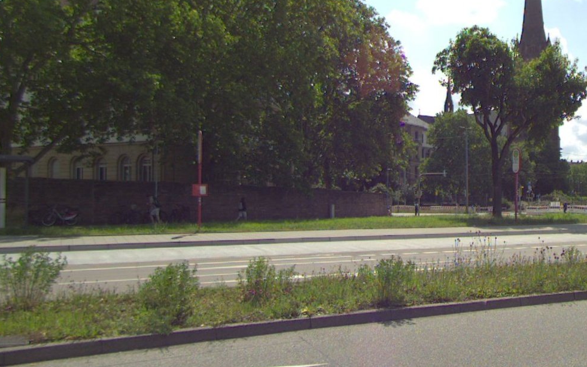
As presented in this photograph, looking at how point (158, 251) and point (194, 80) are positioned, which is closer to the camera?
point (158, 251)

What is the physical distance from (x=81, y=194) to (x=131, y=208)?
2725mm

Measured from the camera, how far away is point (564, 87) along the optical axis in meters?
31.1

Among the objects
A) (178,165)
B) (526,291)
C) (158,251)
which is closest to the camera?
(526,291)

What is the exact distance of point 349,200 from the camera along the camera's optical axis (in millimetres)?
51989

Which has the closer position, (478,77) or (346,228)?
(346,228)

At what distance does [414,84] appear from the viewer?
45717 mm

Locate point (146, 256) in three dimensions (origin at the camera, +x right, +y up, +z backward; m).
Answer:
(-3.61, -1.78, -15.77)

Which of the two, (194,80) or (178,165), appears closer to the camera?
(194,80)

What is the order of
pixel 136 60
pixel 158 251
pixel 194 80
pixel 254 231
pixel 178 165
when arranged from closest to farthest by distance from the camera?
pixel 158 251, pixel 254 231, pixel 136 60, pixel 194 80, pixel 178 165

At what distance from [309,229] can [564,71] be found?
61.5 feet

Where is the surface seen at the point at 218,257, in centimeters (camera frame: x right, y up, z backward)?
(-177, -173, -1492)

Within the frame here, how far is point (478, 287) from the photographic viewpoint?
766 cm

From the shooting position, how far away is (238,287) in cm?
728

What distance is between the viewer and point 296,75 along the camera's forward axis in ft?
116

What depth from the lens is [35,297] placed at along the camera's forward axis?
22.6ft

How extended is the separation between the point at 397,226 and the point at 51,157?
1757 inches

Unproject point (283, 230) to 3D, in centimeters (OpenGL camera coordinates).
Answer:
(-28, -163, -2170)

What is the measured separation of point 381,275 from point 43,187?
2771 cm

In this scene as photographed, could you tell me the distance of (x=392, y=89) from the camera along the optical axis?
4610cm

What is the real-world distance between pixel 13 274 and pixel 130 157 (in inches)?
1880

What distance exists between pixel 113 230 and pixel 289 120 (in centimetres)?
2582

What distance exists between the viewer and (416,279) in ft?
26.2
